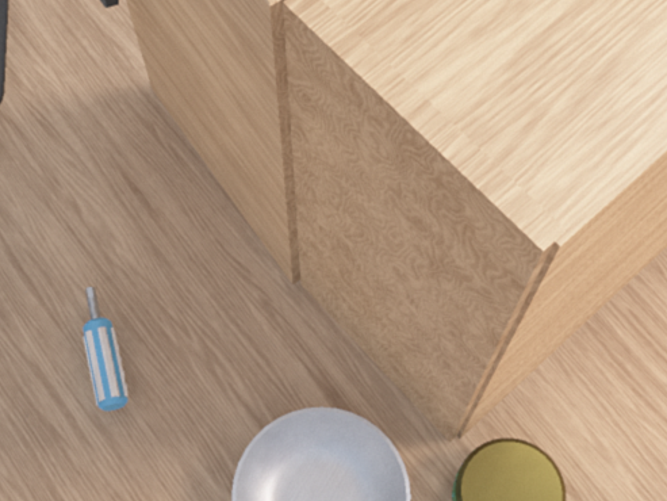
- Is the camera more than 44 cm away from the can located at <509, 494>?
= Yes
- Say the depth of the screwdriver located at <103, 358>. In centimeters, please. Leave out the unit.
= 92.1
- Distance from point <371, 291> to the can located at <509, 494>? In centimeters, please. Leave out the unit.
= 20.2
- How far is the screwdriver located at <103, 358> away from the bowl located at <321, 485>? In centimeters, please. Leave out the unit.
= 20.4
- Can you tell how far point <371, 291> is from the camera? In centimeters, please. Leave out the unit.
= 80.7
